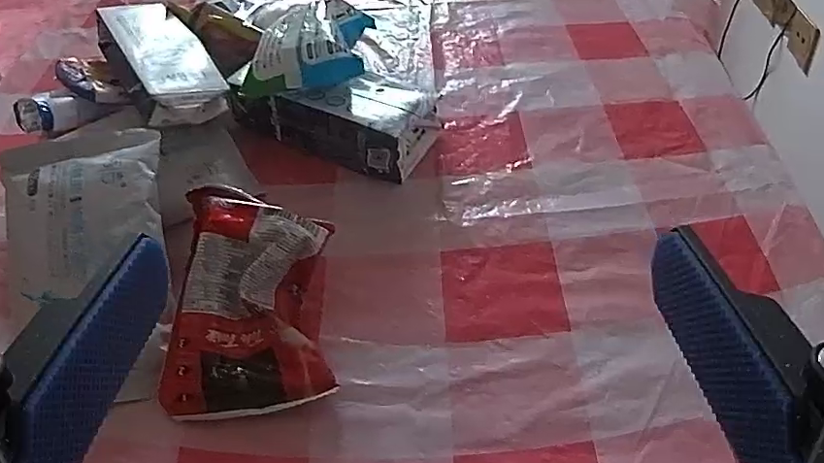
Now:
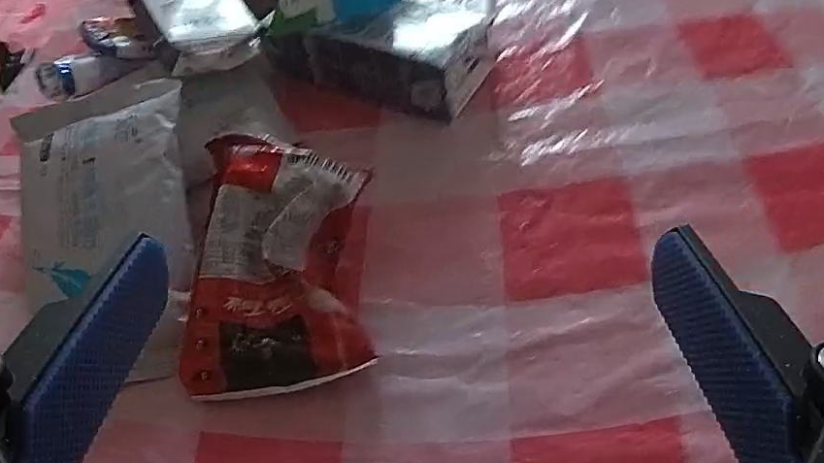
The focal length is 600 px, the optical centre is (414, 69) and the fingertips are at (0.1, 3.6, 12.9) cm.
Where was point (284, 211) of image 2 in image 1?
[260, 258]
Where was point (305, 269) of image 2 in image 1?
[274, 308]
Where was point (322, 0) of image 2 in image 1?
[291, 68]
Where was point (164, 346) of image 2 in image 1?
[149, 369]
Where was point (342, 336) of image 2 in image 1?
[308, 367]
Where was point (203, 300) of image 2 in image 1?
[185, 332]
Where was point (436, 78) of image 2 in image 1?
[390, 145]
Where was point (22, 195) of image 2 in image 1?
[8, 225]
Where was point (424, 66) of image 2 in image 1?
[380, 134]
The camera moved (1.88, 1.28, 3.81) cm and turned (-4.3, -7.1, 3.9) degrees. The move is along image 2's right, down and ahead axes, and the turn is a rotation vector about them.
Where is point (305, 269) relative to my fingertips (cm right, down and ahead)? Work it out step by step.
Match in image 1: (274, 308)
Lens distortion: large, but it mostly cancels out here
With the camera's turn undone = (274, 308) rotated by (4.3, 7.1, -3.9) degrees = (367, 259)
Shift in x = 367 - 305 = 62 px
Pixels from centre = 367 - 414 = -47 px
Depth = (focal length · move right - pixels from centre · move ahead) / shift = (600 · 1.88 - (-47) · 3.81) / 62 = (1128 - (-179.07)) / 62 = 1307.07 / 62 = 21.1 cm
Right of the camera ≈ -4.0 cm
Down from the camera ≈ 7.4 cm
From the fingertips = (right, down, depth) - fingertips = (-4.0, 7.4, 21.1) - (0.1, 3.6, 12.9) = (-4.1, 3.8, 8.2) cm
Would closing now pinch that exact spot? no
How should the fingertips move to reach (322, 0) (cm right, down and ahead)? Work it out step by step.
Match in image 1: (291, 68)
Lens distortion: small
With the camera's turn undone = (291, 68) rotated by (4.3, 7.1, -3.9) degrees = (365, 29)
Shift in x = 365 - 322 = 43 px
Pixels from centre = 365 - 414 = -49 px
Depth = (focal length · move right - pixels from centre · move ahead) / shift = (600 · 1.88 - (-49) · 3.81) / 43 = (1128 - (-186.69)) / 43 = 1314.69 / 43 = 30.6 cm
Right of the camera = (x - centre x) · depth / focal length = (322 - 414) · 30.6 / 600 = -4.7 cm
Down from the camera = (y - centre y) · depth / focal length = (0 - 69) · 30.6 / 600 = -3.5 cm
From the fingertips = (right, down, depth) - fingertips = (-4.7, -3.5, 30.6) - (0.1, 3.6, 12.9) = (-4.8, -7.1, 17.7) cm
Would closing now pinch that exact spot? no
